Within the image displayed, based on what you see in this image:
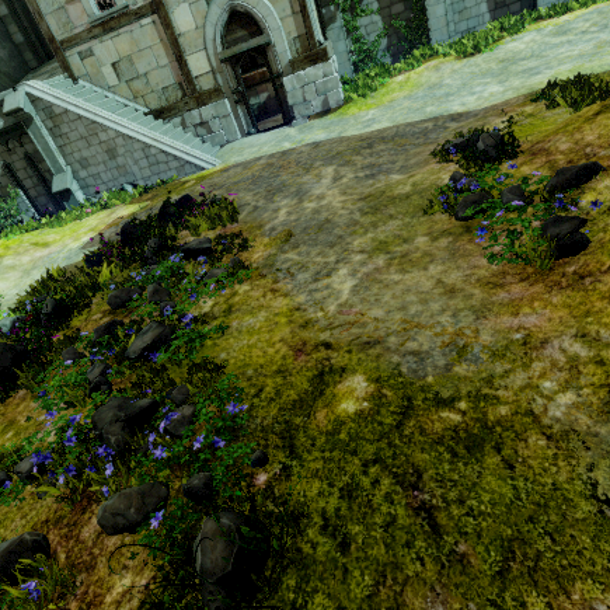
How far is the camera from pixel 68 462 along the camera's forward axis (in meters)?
4.03

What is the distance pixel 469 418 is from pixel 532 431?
1.37 feet

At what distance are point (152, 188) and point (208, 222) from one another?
6754 millimetres

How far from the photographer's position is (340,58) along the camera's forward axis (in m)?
18.4

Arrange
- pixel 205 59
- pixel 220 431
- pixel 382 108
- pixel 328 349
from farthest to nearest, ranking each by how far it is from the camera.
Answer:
pixel 205 59, pixel 382 108, pixel 328 349, pixel 220 431

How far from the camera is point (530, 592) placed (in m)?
2.19

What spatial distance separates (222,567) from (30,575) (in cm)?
175

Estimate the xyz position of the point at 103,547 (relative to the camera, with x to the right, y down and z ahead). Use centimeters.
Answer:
(-152, 183, 322)

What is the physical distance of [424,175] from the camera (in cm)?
794

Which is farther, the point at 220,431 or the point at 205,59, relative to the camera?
the point at 205,59

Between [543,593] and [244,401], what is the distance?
8.99ft

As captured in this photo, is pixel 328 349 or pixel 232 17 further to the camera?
pixel 232 17

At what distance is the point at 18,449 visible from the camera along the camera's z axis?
14.8ft

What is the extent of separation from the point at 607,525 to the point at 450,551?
843mm

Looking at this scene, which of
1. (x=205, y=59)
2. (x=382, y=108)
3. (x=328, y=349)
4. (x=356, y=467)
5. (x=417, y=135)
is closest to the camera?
(x=356, y=467)

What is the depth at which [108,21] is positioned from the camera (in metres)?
15.1

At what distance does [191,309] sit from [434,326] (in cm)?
344

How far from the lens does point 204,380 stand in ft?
15.0

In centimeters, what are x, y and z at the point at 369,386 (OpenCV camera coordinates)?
(56, 72, 385)

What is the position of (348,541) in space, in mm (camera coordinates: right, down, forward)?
(272, 1492, 2703)

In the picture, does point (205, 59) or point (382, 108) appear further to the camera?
point (205, 59)

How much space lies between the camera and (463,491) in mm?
2770

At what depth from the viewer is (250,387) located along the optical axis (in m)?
4.34
